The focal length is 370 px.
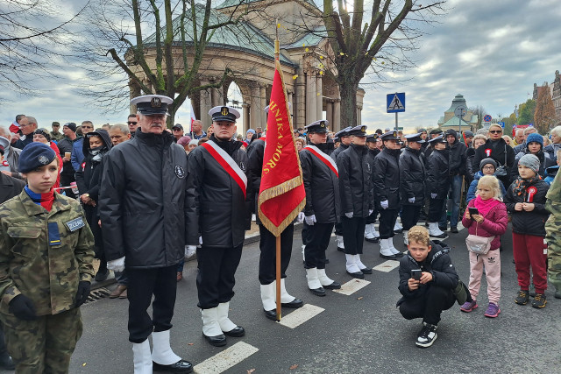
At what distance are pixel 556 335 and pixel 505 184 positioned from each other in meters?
4.47

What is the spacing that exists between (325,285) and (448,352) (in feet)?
6.55

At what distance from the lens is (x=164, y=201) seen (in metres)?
3.18

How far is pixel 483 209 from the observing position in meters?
4.75

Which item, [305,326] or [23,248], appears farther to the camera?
[305,326]

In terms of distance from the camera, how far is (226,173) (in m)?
3.87

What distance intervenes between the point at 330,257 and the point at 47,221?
522 centimetres

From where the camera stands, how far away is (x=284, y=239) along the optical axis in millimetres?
4688

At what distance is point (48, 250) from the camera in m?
2.49

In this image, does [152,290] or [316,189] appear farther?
[316,189]

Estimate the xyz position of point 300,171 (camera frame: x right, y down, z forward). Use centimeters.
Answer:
(24, -19, 452)

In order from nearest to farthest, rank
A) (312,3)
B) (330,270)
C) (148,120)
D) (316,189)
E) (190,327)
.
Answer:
(148,120) → (190,327) → (316,189) → (330,270) → (312,3)

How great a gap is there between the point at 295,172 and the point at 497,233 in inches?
102

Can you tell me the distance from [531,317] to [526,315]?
0.19ft

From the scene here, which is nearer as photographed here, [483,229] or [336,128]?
[483,229]

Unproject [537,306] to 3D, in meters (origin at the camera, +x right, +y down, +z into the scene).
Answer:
(3.23, 1.49, 4.62)

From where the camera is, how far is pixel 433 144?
8.88 meters

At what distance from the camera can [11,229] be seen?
7.79 ft

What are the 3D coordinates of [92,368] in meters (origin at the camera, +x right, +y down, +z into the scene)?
(-1.72, 1.66, 3.38)

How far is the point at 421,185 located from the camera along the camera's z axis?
7418 millimetres

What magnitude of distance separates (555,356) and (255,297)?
3.33 m

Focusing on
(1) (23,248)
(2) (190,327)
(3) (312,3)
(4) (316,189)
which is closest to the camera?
(1) (23,248)

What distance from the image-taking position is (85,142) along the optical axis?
196 inches
